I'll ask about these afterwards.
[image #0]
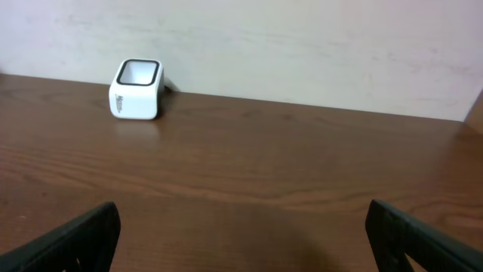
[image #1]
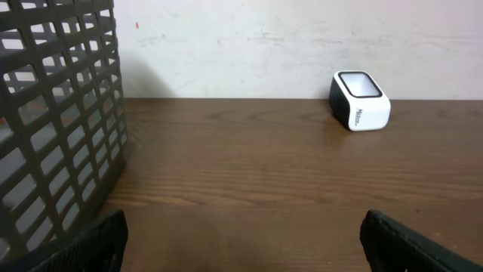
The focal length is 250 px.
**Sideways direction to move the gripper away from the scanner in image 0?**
right

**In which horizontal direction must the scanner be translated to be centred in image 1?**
left

